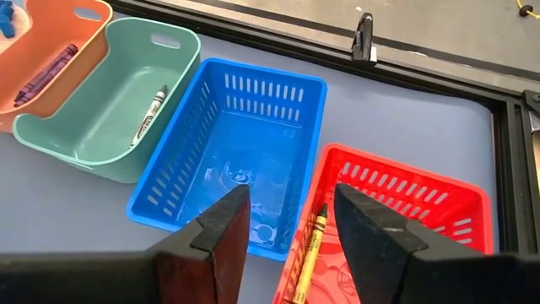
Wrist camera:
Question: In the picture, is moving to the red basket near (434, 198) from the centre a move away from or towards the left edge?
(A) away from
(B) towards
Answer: (A) away from

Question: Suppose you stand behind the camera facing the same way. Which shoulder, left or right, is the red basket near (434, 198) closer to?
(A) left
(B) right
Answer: (B) right

